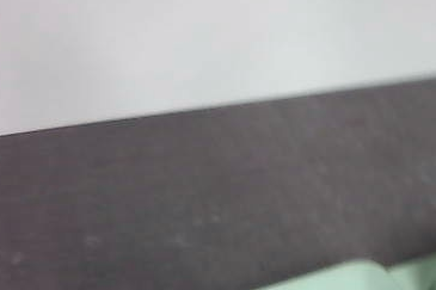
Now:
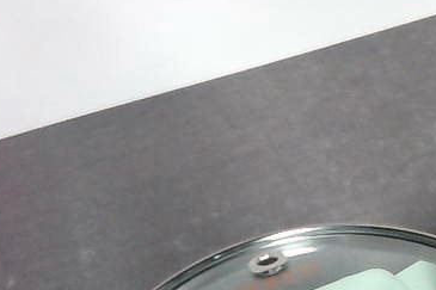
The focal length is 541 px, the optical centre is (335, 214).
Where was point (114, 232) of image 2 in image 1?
[119, 224]
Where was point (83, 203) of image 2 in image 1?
[92, 196]
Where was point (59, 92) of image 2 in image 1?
[81, 97]
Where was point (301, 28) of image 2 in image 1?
[308, 69]
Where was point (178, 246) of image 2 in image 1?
[179, 243]
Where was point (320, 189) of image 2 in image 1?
[315, 208]
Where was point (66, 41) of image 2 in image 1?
[98, 50]
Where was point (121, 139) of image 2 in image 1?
[133, 145]
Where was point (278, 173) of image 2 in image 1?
[277, 191]
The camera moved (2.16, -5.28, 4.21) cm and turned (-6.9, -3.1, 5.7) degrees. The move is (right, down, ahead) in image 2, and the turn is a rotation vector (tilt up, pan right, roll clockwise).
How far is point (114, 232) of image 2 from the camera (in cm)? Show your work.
Same point in image 1: (119, 224)
Lens distortion: small
Without the rotation = (119, 224) rotated by (6.9, 3.1, -5.7) degrees = (151, 179)
Disparity in y = 179 − 232 = -53 px
Pixels from centre = 179 − 214 = -35 px
Depth = (focal length × move down − pixels from centre × move ahead) ÷ disparity = (541 × (-5.28) − (-35) × 4.21) ÷ (-53) = (-2856.48 − (-147.35)) ÷ (-53) = -2709.13 ÷ (-53) = 51.1 cm
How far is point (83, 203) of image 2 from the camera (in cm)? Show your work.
Same point in image 1: (92, 196)
Lens distortion: small
Without the rotation = (92, 196) rotated by (6.9, 3.1, -5.7) degrees = (121, 154)
Disparity in y = 154 − 203 = -49 px
Pixels from centre = 154 − 214 = -60 px
Depth = (focal length × move down − pixels from centre × move ahead) ÷ disparity = (541 × (-5.28) − (-60) × 4.21) ÷ (-49) = (-2856.48 − (-252.6)) ÷ (-49) = -2603.88 ÷ (-49) = 53.1 cm
